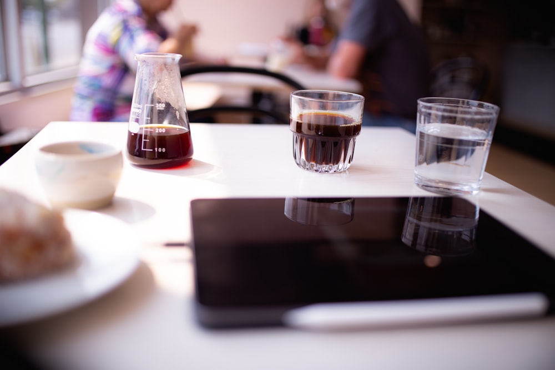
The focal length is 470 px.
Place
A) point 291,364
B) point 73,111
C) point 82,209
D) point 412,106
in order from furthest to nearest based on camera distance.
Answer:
1. point 412,106
2. point 73,111
3. point 82,209
4. point 291,364

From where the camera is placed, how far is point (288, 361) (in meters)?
0.34

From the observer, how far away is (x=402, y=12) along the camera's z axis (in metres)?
2.36

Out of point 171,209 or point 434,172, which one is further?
point 434,172

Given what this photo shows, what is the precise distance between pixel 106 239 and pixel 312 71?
2607 mm

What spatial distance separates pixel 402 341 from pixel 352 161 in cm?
53

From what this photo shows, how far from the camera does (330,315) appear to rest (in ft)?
1.18

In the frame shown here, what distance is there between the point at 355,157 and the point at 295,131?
175 millimetres

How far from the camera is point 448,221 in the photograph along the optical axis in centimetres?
59

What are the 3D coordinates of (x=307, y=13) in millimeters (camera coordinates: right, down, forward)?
(321, -1862, 5043)

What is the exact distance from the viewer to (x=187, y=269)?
18.0 inches

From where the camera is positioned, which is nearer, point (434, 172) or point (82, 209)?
point (82, 209)

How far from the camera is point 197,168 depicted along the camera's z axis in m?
0.78

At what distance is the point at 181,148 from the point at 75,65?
3486mm

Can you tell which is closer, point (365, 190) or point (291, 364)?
point (291, 364)

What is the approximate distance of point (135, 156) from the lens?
0.76m

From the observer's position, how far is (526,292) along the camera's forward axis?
0.41 m

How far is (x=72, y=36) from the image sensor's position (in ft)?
12.6

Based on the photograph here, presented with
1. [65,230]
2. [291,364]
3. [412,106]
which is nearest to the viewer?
[291,364]

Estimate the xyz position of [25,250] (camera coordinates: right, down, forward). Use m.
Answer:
(-0.20, 0.05, 0.37)

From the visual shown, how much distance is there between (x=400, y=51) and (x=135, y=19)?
1276 mm

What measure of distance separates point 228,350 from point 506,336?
222 millimetres

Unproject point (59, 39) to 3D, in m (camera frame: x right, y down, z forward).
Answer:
(-1.69, -1.13, 3.61)
